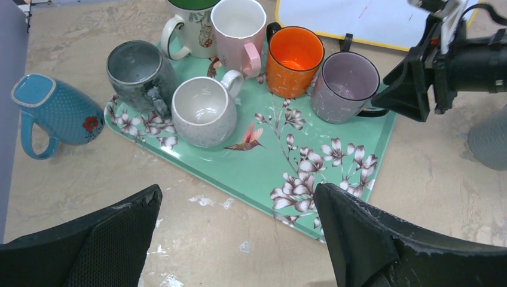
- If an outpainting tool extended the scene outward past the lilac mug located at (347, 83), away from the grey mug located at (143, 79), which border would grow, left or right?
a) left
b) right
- b) right
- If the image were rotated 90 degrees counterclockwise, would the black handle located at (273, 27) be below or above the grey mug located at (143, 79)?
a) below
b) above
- b) above
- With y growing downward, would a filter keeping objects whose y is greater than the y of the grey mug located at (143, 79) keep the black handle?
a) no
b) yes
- a) no
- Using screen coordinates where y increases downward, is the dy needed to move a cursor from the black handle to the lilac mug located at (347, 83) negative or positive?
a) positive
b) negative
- a) positive
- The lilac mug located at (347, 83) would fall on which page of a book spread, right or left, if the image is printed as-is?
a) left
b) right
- b) right
